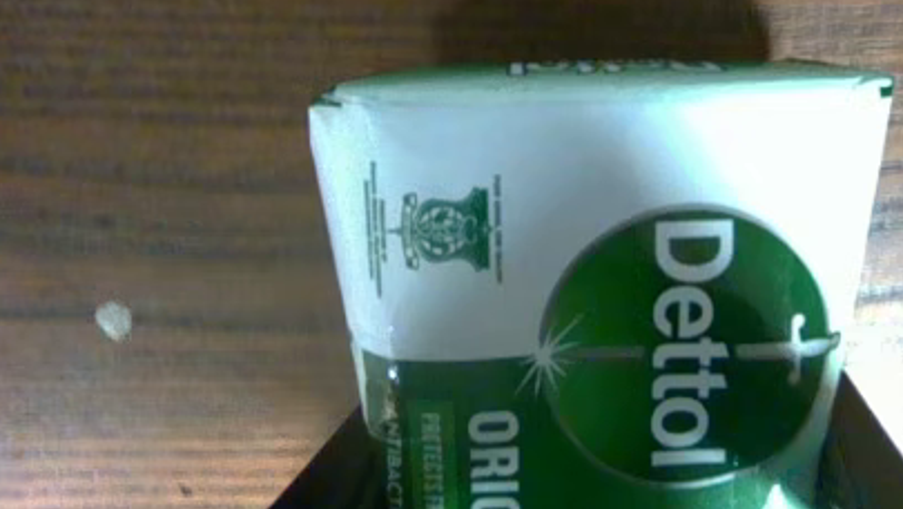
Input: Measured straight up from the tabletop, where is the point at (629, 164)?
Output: around 0.030 m
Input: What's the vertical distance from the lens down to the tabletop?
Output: around 0.094 m
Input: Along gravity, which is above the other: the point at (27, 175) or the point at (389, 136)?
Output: the point at (389, 136)
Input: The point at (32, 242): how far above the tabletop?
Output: around 0.000 m
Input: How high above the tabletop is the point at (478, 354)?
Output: around 0.031 m
